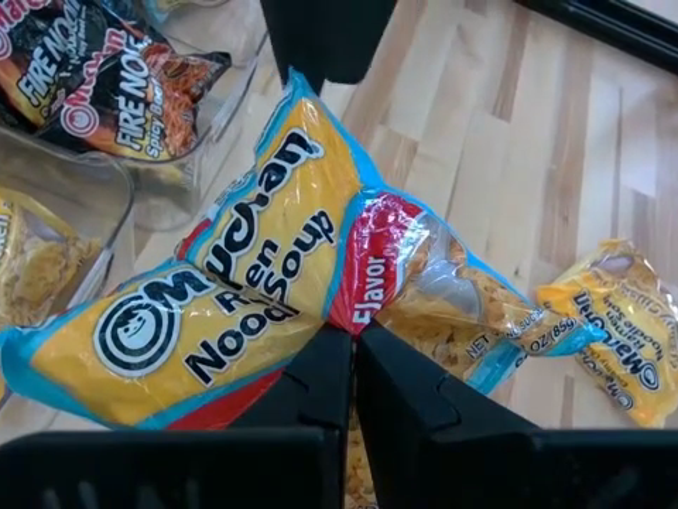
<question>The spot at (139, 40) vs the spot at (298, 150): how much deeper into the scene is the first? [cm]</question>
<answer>Along the optical axis, the spot at (139, 40) is offset behind the spot at (298, 150) by 20.5 cm.</answer>
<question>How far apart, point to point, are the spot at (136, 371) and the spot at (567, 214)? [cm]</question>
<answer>The Euclidean distance from the spot at (136, 371) to the spot at (567, 214) measures 47.1 cm.</answer>
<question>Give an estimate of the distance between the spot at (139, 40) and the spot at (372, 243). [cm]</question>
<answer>Between the spot at (139, 40) and the spot at (372, 243), the distance is 31.2 cm.</answer>
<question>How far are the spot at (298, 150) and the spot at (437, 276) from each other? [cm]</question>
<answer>The straight-line distance between the spot at (298, 150) and the spot at (437, 276) is 5.0 cm.</answer>
